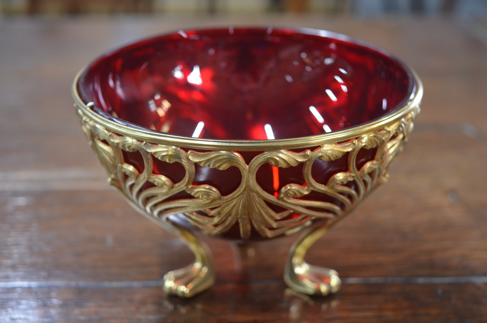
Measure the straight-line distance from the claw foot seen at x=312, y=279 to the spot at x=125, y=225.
94 millimeters
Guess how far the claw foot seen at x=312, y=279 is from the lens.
299 millimeters
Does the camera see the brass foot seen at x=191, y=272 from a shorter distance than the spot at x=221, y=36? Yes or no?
Yes
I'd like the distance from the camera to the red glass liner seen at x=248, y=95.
358 millimeters
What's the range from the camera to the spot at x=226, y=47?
355 millimeters
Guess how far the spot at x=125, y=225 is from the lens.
339 millimeters
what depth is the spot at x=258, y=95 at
358 millimeters
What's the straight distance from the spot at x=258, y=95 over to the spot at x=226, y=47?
28 millimeters
